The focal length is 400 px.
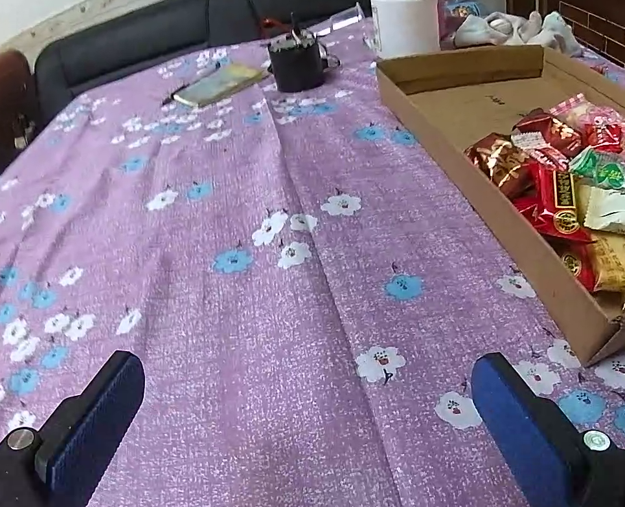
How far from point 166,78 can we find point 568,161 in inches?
23.49

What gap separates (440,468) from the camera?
131mm

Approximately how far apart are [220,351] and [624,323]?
18.6 centimetres

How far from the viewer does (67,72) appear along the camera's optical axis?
50.52 inches

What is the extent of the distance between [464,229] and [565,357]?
9.9 centimetres

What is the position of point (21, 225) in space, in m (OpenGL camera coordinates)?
(-0.291, 0.025, -0.319)

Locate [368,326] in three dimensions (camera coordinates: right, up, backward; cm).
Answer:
(2.7, -3.5, -18.6)

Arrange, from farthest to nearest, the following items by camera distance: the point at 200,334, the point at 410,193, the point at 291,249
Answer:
the point at 410,193 → the point at 291,249 → the point at 200,334

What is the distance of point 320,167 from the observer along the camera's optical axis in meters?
0.292

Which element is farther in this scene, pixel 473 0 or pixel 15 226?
pixel 473 0

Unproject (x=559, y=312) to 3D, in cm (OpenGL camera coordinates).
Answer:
(11.6, -2.9, -16.1)

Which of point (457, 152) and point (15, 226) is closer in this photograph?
point (457, 152)

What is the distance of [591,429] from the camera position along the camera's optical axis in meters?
0.125

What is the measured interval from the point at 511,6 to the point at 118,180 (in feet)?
5.604

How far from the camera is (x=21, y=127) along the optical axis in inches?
49.48

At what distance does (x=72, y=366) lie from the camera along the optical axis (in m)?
0.193

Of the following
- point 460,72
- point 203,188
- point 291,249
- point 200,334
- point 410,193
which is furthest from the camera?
point 460,72

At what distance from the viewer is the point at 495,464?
12.7 cm

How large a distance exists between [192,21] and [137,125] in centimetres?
109.3

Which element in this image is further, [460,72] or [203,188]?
[460,72]

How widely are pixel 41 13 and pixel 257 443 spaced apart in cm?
203.6

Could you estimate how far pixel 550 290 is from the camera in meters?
0.164

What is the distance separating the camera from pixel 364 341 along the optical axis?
0.180 meters
